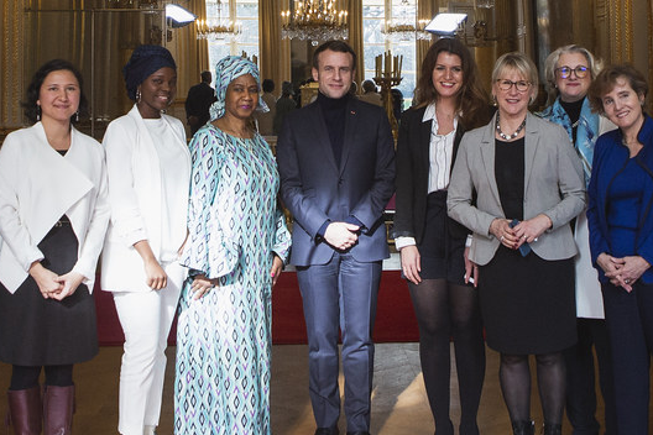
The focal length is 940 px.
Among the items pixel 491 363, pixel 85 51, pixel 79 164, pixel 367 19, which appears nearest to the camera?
pixel 79 164

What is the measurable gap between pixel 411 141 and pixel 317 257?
592 millimetres

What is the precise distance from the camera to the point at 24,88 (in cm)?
971

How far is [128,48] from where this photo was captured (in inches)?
471

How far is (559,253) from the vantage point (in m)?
3.48

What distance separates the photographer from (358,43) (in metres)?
19.1

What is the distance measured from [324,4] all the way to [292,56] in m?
3.43

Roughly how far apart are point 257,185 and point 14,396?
115 centimetres

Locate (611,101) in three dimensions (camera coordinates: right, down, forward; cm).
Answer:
(101, -41, 334)

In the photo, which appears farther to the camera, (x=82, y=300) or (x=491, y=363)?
(x=491, y=363)

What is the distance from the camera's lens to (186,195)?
3563mm

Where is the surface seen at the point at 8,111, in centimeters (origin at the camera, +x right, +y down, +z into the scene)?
(-333, -110, 965)

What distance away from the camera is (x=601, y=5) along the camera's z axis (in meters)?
11.0

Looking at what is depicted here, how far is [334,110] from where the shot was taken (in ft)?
12.4

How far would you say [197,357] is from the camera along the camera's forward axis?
3642 millimetres

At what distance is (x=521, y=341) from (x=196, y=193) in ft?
4.34

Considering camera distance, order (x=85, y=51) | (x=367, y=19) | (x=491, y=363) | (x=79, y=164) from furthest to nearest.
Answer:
1. (x=367, y=19)
2. (x=85, y=51)
3. (x=491, y=363)
4. (x=79, y=164)

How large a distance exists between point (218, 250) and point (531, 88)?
4.35 feet

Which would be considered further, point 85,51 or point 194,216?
point 85,51

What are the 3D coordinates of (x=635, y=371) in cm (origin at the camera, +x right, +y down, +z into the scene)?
(110, 54, 343)

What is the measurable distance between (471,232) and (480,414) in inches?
46.6

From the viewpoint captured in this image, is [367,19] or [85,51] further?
[367,19]

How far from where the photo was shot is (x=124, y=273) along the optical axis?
3425mm
